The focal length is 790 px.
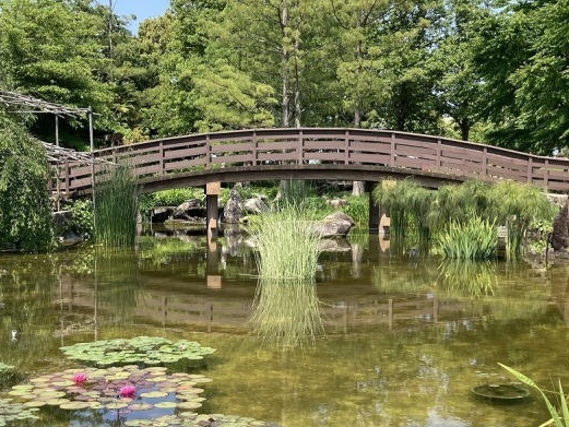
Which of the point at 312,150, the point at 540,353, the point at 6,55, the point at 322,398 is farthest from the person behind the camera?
the point at 6,55

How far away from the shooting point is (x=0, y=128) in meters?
13.0

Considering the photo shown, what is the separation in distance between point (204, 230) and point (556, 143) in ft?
34.1

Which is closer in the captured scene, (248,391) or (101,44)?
(248,391)

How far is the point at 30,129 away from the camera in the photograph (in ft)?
77.1

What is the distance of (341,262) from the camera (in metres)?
12.7

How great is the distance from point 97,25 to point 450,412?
101 ft

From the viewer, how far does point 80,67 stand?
81.4 ft

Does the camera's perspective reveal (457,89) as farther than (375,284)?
Yes

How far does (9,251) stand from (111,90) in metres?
17.2

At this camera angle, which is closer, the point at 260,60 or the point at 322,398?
the point at 322,398

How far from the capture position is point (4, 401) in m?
4.31

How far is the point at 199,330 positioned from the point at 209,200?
1127 centimetres

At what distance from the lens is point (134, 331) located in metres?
6.47

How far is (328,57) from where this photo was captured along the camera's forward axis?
82.4 feet

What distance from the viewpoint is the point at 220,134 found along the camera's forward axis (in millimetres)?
17482

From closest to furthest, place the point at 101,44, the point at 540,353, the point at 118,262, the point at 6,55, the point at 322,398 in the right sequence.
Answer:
the point at 322,398
the point at 540,353
the point at 118,262
the point at 6,55
the point at 101,44

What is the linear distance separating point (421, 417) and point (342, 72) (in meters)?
20.7

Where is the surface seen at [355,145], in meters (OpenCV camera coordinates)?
(1.53, -1.46, 17.80)

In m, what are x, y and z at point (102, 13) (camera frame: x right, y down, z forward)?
(-8.21, -8.93, 35.99)

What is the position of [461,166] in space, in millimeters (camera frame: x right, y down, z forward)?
(3674, -955, 17132)

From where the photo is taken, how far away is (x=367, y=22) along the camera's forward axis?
26.4 metres

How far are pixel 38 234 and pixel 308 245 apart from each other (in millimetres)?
5645
